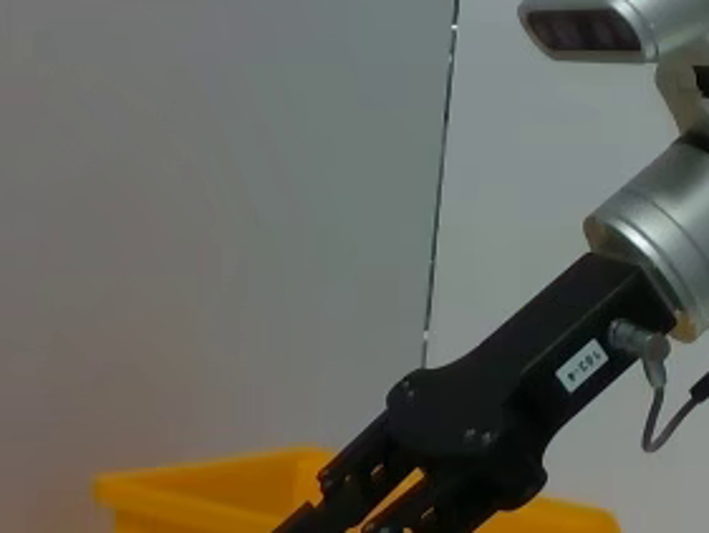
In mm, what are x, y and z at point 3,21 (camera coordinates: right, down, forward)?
(-148, -105, 668)

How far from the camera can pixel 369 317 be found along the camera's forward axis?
933mm

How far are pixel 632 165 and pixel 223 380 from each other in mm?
293

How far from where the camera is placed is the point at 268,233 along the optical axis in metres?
0.84

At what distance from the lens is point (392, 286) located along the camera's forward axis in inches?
37.51

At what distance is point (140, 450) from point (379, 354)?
0.710ft

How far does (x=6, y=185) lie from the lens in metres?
0.68

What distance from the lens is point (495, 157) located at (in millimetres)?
973

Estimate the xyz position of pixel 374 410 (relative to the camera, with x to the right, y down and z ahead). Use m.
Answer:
(0.013, 0.088, 0.949)

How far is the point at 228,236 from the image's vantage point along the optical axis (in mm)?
809

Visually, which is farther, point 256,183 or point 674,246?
point 256,183

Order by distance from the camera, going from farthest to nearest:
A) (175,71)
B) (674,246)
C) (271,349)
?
(271,349) > (175,71) > (674,246)

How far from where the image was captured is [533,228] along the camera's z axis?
964mm

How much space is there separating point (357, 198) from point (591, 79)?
169 millimetres

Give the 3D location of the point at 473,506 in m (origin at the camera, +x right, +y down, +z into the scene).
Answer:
(0.041, 0.082, 0.529)

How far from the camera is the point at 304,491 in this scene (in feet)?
2.54

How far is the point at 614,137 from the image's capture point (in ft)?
3.09

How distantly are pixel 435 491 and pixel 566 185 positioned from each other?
463 millimetres

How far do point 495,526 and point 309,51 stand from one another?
29.2 cm

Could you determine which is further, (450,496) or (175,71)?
(175,71)

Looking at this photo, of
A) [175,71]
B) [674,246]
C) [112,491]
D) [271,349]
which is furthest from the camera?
[271,349]

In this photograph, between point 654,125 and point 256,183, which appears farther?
point 654,125

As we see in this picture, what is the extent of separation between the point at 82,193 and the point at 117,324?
69 millimetres
